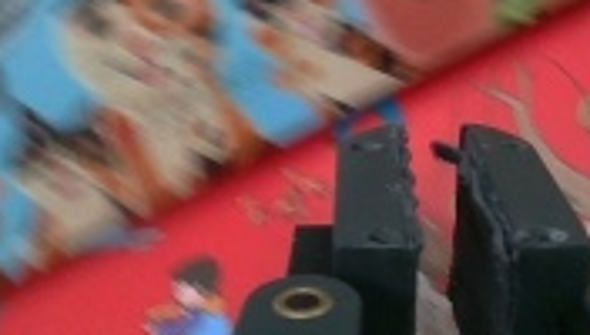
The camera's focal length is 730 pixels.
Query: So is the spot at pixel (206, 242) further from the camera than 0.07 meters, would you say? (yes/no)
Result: Yes.
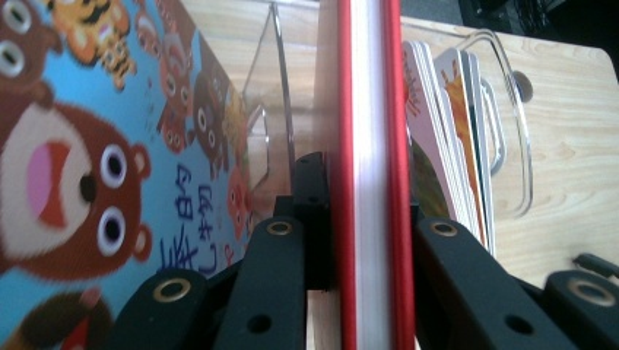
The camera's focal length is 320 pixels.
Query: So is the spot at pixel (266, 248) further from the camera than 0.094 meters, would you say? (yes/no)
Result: No.
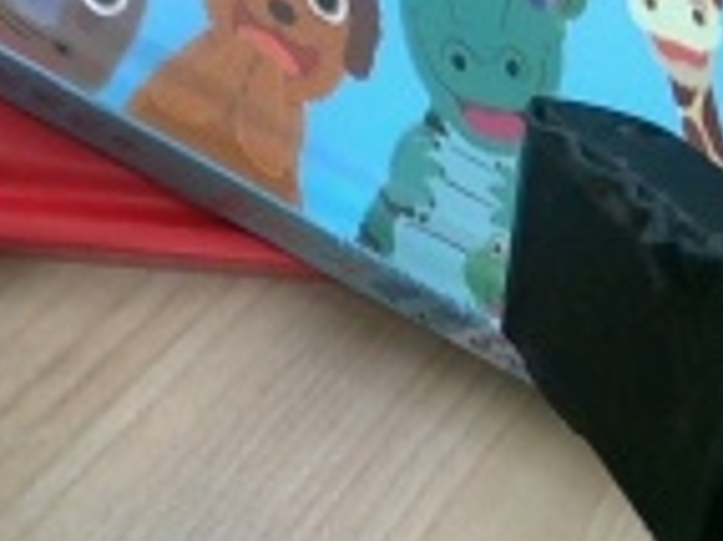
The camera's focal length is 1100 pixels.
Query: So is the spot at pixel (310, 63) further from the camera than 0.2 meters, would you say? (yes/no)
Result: No.
